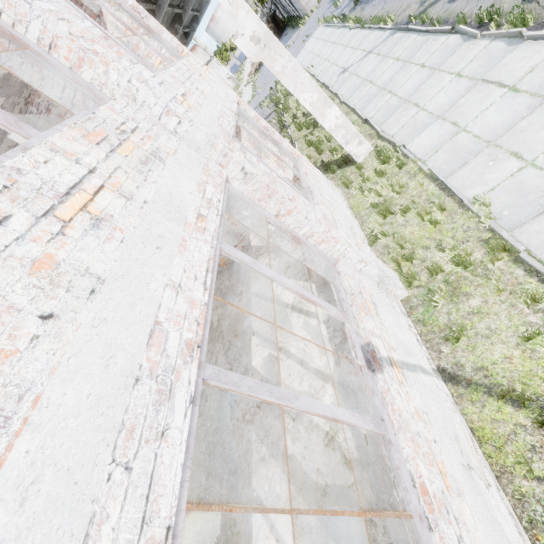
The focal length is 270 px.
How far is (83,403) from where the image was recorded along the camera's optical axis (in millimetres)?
1071

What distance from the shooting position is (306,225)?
4082mm

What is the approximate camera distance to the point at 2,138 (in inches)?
252

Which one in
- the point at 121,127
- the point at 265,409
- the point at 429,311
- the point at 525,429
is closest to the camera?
the point at 121,127

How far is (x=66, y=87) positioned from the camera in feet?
9.11

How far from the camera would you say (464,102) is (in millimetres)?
6477

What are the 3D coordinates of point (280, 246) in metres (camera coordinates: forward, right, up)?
(4.31, 0.14, 0.41)

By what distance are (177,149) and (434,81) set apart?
8.46 metres

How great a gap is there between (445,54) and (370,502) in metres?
10.9

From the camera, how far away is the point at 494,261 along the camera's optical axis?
4375 millimetres

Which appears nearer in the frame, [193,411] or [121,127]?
[193,411]

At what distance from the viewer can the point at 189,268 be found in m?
1.94

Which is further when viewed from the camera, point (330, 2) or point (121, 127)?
point (330, 2)

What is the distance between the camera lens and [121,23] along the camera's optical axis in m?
4.75

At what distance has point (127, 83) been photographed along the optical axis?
2.79 meters

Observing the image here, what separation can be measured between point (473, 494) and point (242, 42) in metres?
9.15

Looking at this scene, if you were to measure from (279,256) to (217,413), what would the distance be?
4207 mm

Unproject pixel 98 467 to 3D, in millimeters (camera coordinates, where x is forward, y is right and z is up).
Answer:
(987, -631, -711)

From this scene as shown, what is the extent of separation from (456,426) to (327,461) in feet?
5.70

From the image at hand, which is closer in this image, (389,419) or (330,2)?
(389,419)

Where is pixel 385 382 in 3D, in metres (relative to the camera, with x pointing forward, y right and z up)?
(2.92, 1.22, -1.19)

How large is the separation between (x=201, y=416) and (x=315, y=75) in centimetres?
1926

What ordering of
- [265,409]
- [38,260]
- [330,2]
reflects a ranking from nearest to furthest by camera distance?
[38,260] < [265,409] < [330,2]
